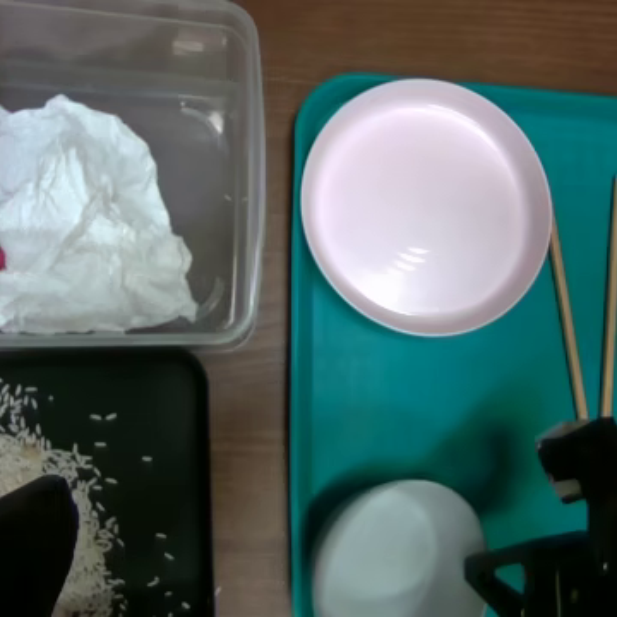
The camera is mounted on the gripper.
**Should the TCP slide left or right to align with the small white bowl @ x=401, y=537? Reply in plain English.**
Right, judging by the image.

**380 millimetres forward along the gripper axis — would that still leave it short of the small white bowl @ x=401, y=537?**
no

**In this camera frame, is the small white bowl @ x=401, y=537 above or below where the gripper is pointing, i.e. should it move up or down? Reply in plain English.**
Shift down, then it points at the small white bowl @ x=401, y=537.

